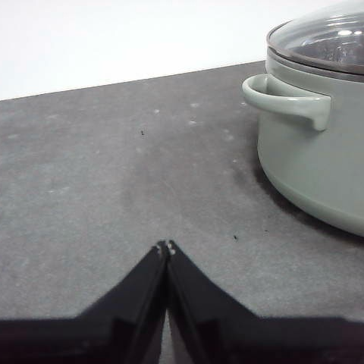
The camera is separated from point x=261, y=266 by 27.7 centimeters.
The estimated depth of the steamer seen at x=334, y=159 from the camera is 25.1 centimeters.
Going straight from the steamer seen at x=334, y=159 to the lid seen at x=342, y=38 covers 17.3 centimeters.
